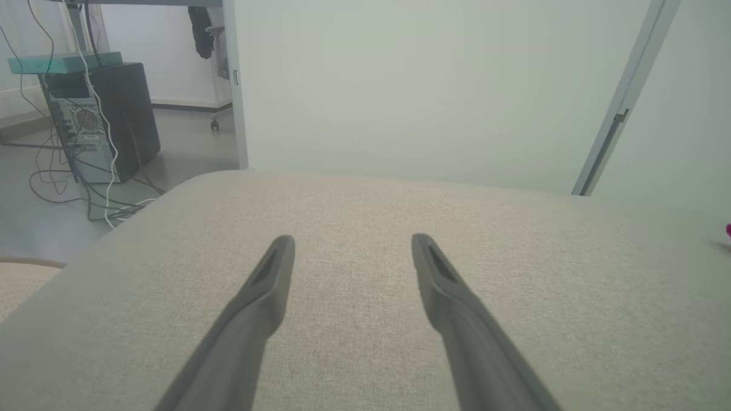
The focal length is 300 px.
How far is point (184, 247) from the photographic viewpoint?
31.1 centimetres

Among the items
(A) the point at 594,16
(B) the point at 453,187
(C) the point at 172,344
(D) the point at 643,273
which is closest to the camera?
(C) the point at 172,344

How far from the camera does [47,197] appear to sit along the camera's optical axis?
115.1cm

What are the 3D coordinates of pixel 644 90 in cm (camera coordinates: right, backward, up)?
(70.6, -74.0, 29.3)

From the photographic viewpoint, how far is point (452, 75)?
0.731 metres

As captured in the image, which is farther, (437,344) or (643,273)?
(643,273)

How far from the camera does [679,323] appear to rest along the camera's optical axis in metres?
0.266

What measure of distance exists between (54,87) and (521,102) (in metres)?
1.546

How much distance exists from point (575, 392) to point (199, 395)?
26.4 cm

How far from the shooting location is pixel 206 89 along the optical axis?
2535mm

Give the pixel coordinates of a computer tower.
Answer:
(98, 122)

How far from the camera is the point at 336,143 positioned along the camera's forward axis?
816 mm

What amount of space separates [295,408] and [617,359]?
257 millimetres

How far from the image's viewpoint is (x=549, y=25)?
0.684 m

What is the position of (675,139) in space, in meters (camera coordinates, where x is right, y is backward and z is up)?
(0.839, -0.783, 0.182)

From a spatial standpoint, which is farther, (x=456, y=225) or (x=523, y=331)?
(x=456, y=225)

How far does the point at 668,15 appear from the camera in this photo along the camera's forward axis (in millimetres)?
658

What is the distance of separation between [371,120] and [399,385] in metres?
0.678
